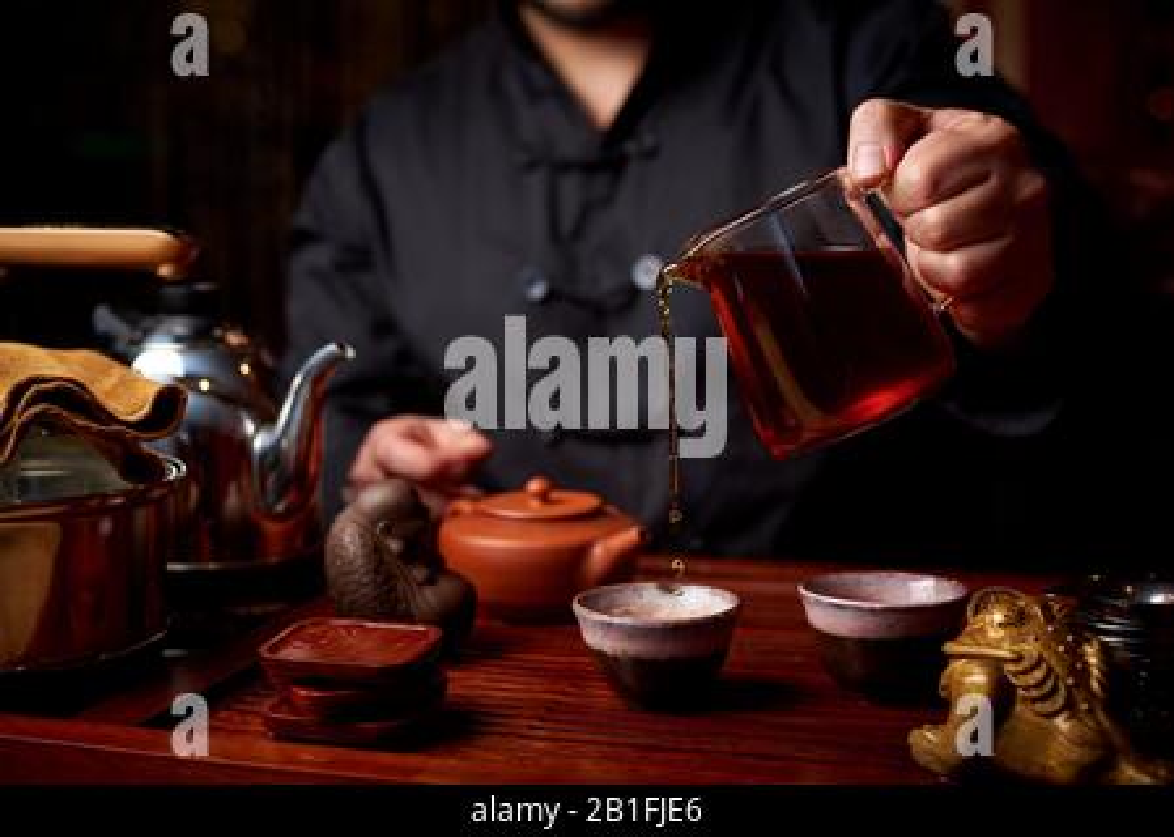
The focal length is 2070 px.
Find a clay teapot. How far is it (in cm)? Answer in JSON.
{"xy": [537, 547], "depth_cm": 101.5}
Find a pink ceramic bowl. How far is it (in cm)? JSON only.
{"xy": [885, 629], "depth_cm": 87.5}
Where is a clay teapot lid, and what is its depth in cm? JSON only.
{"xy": [542, 503], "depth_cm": 105.8}
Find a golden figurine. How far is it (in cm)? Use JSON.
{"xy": [1031, 702], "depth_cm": 79.4}
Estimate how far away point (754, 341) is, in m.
0.89
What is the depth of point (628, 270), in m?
1.41
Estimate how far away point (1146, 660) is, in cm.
80.9
